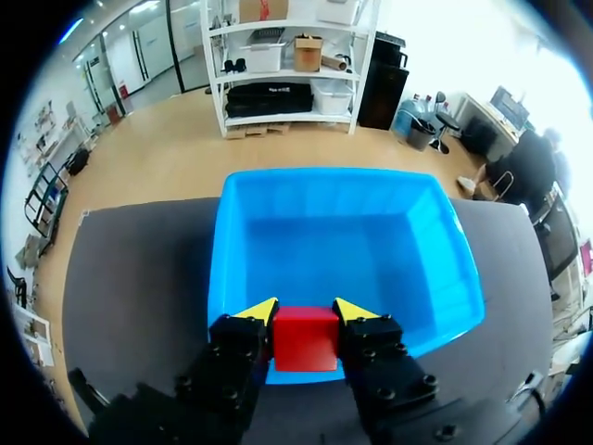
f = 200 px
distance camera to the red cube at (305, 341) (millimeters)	83
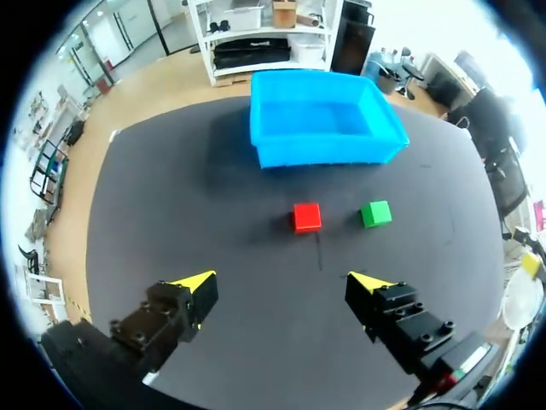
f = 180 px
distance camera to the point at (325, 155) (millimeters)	241
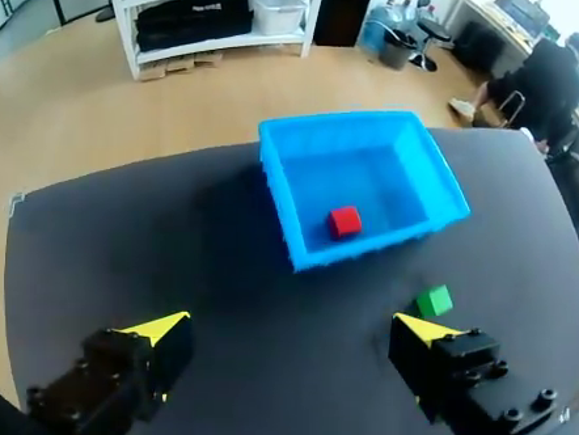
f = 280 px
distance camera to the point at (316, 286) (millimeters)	303
